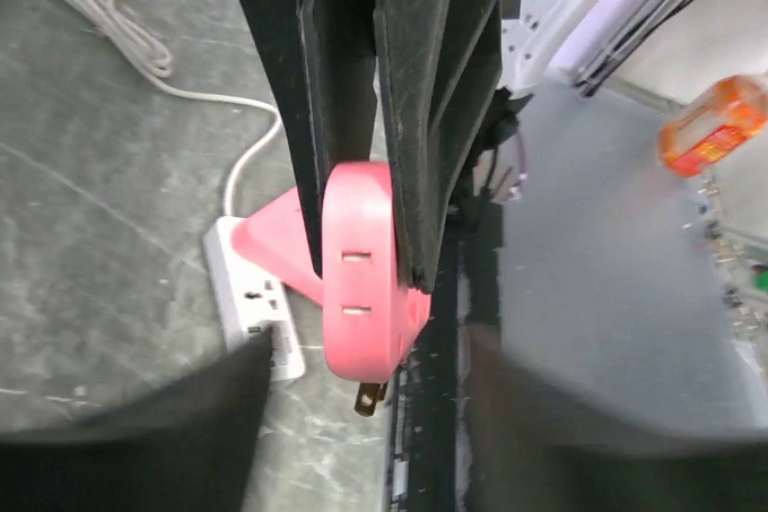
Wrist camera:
Please estimate the fingertips' distance from the pink charger. Use meters.
0.039
